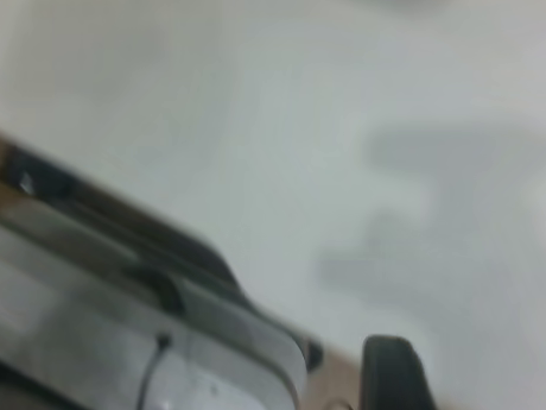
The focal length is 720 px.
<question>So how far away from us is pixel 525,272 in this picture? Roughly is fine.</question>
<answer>Approximately 18 inches</answer>
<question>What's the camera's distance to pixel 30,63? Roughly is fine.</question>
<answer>Approximately 19 inches</answer>
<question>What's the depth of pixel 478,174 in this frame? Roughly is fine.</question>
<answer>Approximately 18 inches</answer>
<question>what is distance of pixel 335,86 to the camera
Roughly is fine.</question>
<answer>Approximately 18 inches</answer>
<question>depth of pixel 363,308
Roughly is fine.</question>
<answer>Approximately 18 inches</answer>
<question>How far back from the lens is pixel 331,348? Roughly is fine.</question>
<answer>Approximately 18 inches</answer>
